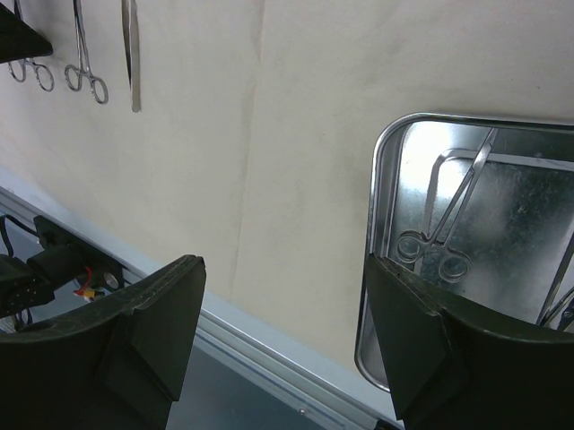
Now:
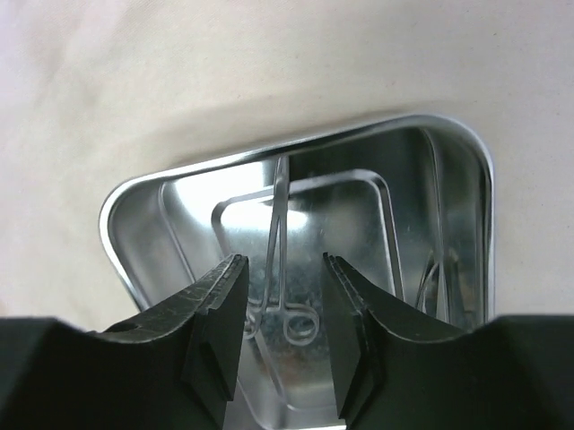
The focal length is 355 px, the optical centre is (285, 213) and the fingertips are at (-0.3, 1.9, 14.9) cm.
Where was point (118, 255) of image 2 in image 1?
[376, 171]
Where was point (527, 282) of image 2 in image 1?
out of view
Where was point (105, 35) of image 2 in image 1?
[434, 5]
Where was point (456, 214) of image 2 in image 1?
out of view
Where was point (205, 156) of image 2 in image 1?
[457, 114]
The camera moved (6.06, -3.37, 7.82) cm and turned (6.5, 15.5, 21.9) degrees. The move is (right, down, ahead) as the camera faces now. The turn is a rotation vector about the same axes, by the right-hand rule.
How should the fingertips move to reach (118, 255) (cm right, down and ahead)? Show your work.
Match in image 1: (376, 171)
Lens distortion: small
With the camera's turn undone = (376, 171) rotated by (-6.5, -15.5, -21.9) degrees = (266, 199)
Parallax in x = 266 - 118 = 148 px
Pixels from centre = 266 - 285 = -19 px
Depth = (focal length * move right - pixels from centre * move ahead) / parallax = (355 * 6.06 - (-19) * 7.82) / 148 = (2151.3 - (-148.58)) / 148 = 2299.88 / 148 = 15.5 cm
Right of the camera = (x - centre x) * depth / focal length = (118 - 285) * 15.5 / 355 = -7.3 cm
Down from the camera = (y - centre y) * depth / focal length = (255 - 213) * 15.5 / 355 = 1.8 cm
From the fingertips = (right, down, depth) - fingertips = (-7.3, 1.8, 15.5) - (-0.3, 1.9, 14.9) = (-7.0, -0.1, 0.6) cm
Would the fingertips close on that exact spot? no
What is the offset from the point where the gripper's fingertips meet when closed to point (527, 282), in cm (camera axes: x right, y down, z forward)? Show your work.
Match in image 1: out of view, so can't triangulate
Depth ≈ 19.3 cm
Right of the camera ≈ 13.4 cm
Down from the camera ≈ 3.8 cm
From the fingertips = (right, down, depth) - fingertips = (13.4, 3.8, 19.3) - (-0.3, 1.9, 14.9) = (13.7, 1.9, 4.4) cm
Would the fingertips close on that exact spot? no
